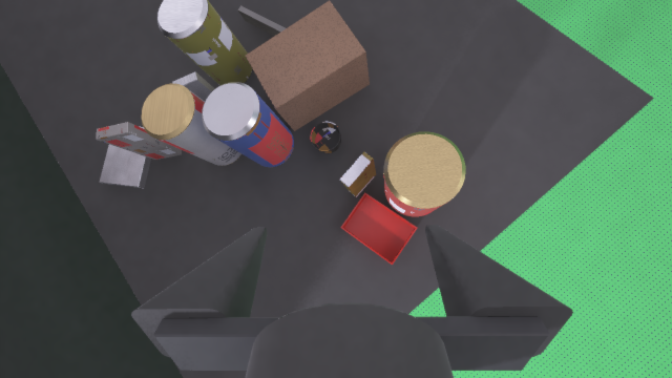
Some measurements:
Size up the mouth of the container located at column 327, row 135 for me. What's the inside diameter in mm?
39 mm

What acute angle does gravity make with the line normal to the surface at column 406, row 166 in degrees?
0°

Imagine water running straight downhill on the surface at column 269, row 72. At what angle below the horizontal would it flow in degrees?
0°

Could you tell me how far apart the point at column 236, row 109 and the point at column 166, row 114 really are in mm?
82 mm

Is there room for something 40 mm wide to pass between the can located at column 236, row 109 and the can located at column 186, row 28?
yes

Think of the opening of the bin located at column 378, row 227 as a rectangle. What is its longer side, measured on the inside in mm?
74 mm

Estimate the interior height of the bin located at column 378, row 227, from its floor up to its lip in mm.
16 mm

